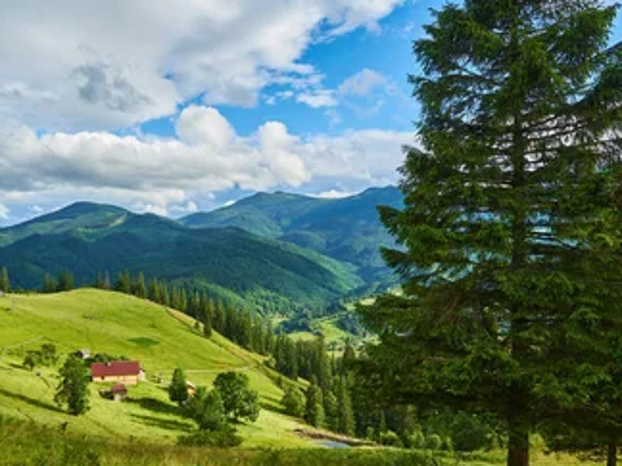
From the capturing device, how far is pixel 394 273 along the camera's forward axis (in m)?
16.3

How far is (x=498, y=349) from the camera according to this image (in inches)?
529

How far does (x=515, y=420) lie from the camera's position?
567 inches

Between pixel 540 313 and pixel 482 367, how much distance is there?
6.90 ft

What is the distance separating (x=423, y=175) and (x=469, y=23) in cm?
458

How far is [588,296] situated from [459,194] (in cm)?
389

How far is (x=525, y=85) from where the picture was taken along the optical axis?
15.0 metres

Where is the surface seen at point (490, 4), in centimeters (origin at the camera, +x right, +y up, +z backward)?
(533, 714, -1628)

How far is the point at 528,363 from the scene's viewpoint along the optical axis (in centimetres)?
1389

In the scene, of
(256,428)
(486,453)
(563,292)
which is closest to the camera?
(563,292)

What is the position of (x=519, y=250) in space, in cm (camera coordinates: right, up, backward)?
(557, -48, -1485)

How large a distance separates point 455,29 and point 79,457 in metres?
16.0

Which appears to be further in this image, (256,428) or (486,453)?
(256,428)

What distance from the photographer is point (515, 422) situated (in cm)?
1436

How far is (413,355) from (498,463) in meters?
25.1

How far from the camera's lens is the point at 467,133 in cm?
1615

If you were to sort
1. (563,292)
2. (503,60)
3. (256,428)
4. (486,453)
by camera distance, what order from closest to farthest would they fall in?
(563,292)
(503,60)
(486,453)
(256,428)

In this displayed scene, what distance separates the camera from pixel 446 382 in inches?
542

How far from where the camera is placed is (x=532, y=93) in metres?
15.6

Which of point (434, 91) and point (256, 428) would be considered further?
point (256, 428)

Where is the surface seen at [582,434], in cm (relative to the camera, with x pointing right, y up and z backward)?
(778, -603, -1628)

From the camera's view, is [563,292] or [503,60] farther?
[503,60]

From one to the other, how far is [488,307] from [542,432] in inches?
155
